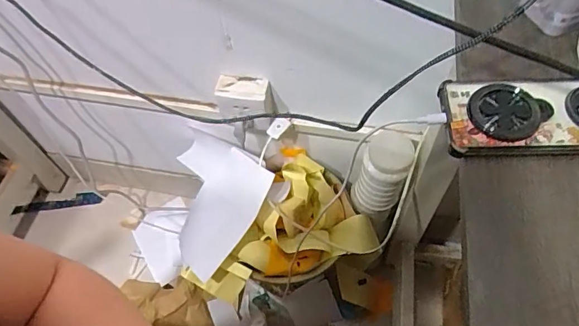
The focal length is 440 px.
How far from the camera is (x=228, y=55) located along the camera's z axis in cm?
69.1

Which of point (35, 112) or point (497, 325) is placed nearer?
point (497, 325)

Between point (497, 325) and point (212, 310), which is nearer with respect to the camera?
point (497, 325)

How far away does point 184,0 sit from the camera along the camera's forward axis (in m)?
0.609

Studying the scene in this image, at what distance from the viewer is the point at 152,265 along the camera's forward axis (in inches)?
42.28

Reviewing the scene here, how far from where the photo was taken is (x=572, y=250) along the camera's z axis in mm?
330

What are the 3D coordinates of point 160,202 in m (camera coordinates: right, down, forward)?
(-0.349, 0.107, 1.193)

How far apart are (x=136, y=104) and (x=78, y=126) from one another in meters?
0.214

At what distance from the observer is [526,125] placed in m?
0.371

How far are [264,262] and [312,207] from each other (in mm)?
131

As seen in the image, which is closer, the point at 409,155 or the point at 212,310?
the point at 409,155

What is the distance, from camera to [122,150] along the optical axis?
1023 mm

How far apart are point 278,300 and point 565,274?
75.2 cm

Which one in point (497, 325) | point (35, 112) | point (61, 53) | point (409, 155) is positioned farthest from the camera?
point (35, 112)

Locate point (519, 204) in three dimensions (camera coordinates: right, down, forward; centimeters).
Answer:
(18.4, 3.3, 35.1)

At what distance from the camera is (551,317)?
12.07 inches

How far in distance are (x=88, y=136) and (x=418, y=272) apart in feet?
2.649

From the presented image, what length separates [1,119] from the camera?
96.8cm

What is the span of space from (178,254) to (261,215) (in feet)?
1.205

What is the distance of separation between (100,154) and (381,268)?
719 millimetres

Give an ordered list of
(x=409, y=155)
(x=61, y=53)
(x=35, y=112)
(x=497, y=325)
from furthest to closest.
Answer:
(x=35, y=112) > (x=61, y=53) > (x=409, y=155) > (x=497, y=325)

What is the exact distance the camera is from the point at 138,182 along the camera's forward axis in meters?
1.148

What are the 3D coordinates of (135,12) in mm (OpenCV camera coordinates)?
(-233, -227, 664)
